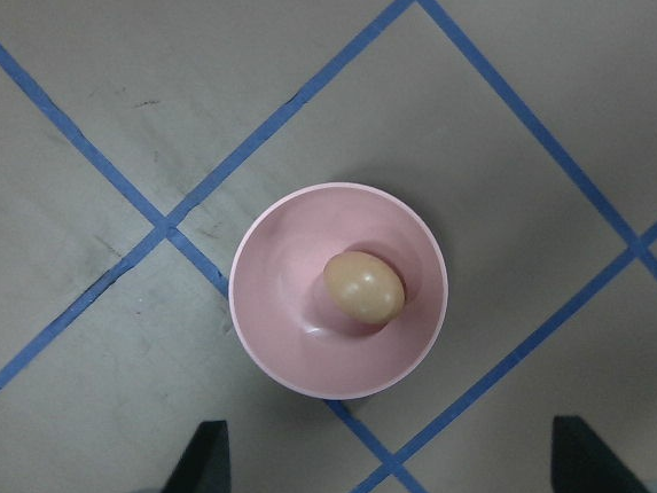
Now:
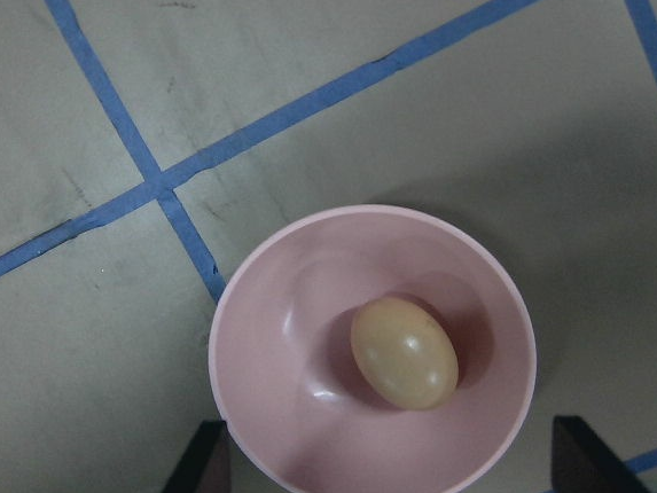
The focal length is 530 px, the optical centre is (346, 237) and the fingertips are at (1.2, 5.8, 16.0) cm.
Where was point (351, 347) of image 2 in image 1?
[329, 295]
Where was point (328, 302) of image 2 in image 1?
[304, 272]
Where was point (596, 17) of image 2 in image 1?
[419, 34]
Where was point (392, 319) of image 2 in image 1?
[351, 264]
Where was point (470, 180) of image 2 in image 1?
[374, 160]
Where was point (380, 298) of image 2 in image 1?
[338, 255]
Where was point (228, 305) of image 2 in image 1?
[235, 289]
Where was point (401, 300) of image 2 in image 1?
[353, 252]
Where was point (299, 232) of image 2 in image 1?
[268, 220]
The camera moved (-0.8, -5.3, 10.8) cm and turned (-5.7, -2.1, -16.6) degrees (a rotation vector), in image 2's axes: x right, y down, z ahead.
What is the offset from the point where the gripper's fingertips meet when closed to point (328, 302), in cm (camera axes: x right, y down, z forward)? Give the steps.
Same point in image 1: (304, 272)
Lens distortion: small
Without the rotation = (304, 272) rotated by (5.7, 2.1, 16.6) degrees = (323, 209)
Shift in y = 209 - 302 = -93 px
Pixels from centre = 209 - 237 = -28 px
Depth = (focal length * move down - pixels from centre * move ahead) / shift = (530 * (-5.3) - (-28) * 10.8) / (-93) = (-2809 - (-302.4)) / (-93) = -2506.6 / (-93) = 27.0 cm
Right of the camera = (x - centre x) * depth / focal length = (328 - 346) * 27.0 / 530 = -0.9 cm
Down from the camera = (y - centre y) * depth / focal length = (302 - 237) * 27.0 / 530 = 3.3 cm
Offset = (right, down, depth) - fingertips = (-0.9, 3.3, 27.0) - (1.2, 5.8, 16.0) = (-2.1, -2.5, 11.0) cm
Between the fingers? no
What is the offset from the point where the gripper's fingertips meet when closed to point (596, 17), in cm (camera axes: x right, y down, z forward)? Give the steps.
Same point in image 1: (419, 34)
Lens distortion: small
Without the rotation = (419, 34) rotated by (5.7, 2.1, 16.6) degrees = (508, 4)
Shift in x = 508 - 596 = -88 px
Pixels from centre = 508 - 346 = 162 px
Depth = (focal length * move right - pixels from centre * move ahead) / shift = (530 * (-0.8) - 162 * 10.8) / (-88) = (-424 - 1749.6) / (-88) = -2173.6 / (-88) = 24.7 cm
Right of the camera = (x - centre x) * depth / focal length = (596 - 346) * 24.7 / 530 = 11.7 cm
Down from the camera = (y - centre y) * depth / focal length = (17 - 237) * 24.7 / 530 = -10.3 cm
Offset = (right, down, depth) - fingertips = (11.7, -10.3, 24.7) - (1.2, 5.8, 16.0) = (10.5, -16.1, 8.7) cm
Between the fingers? no
